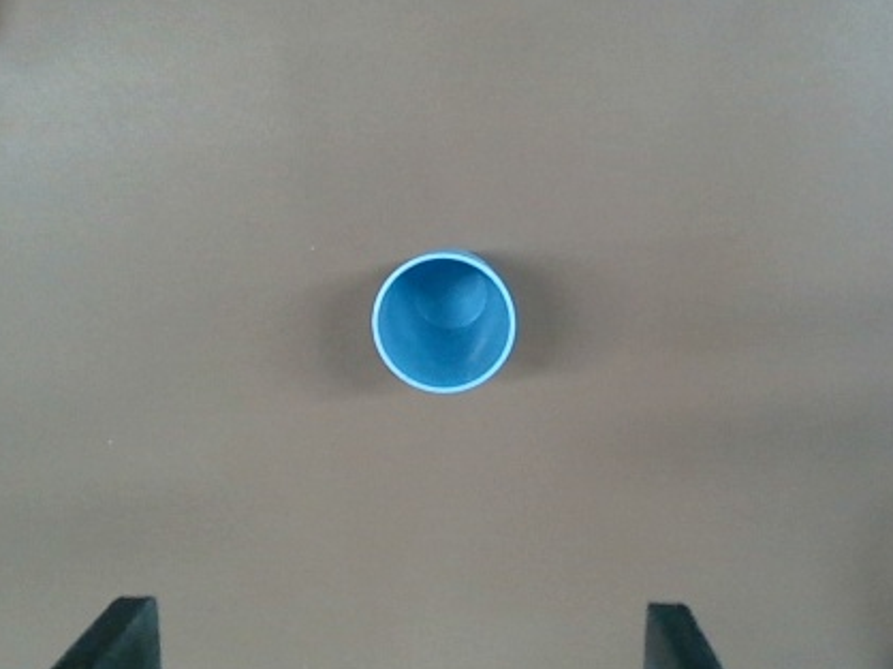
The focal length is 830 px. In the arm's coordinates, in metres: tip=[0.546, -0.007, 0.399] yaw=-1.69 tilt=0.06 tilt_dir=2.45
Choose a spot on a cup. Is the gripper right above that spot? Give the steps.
Cup: at (443, 308)
Going straight down, the gripper lands at: (461, 313)
Gap right in the picture ≈ -0.012 m
Gap up in the picture ≈ 0.004 m
Picture right, in the arm's axes = (cos(yaw), sin(yaw)) = (cos(-1.69), sin(-1.69)) = (-0.119, -0.993)
Picture up, in the arm's axes = (-sin(yaw), cos(yaw)) = (0.993, -0.119)
Move = gap right · picture right + gap up · picture up = -0.012 · (-0.119, -0.993) + 0.004 · (0.993, -0.119) = (0.005, 0.011) m
Goal = tip + move = (0.546, -0.007) + (0.005, 0.011) = (0.551, 0.004) m
Length of the move = √(0.005² + 0.011²) = 0.012 m
Lined up (within 0.02 m)? 0.012 < 0.02, so yes
